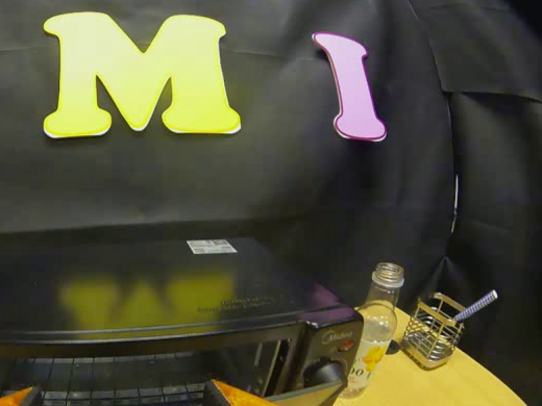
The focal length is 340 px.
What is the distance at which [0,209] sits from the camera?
0.37 metres

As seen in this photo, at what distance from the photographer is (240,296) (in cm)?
21.5

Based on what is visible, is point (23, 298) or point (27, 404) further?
point (23, 298)

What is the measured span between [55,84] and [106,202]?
0.768ft

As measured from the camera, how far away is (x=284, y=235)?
61.4 cm

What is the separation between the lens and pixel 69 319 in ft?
0.49

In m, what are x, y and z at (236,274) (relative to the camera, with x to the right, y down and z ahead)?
(-0.026, 0.063, 0.254)

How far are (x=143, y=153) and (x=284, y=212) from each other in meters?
0.27

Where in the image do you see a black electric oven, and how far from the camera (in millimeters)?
[129, 309], 176 millimeters

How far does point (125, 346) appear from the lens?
5.60 inches

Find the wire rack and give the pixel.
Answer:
(108, 382)

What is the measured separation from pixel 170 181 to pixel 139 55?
0.25m

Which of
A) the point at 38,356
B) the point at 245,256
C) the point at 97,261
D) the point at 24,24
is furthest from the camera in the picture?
the point at 24,24

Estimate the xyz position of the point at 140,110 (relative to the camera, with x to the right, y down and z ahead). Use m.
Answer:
(-0.190, -0.171, 0.479)

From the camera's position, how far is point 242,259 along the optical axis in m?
0.29

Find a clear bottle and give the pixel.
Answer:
[377, 325]

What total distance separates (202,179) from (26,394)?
46.1cm

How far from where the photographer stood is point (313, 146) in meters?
0.64

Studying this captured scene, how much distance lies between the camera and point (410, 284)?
32.75 inches

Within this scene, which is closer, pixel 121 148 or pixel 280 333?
pixel 280 333

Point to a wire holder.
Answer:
(434,328)
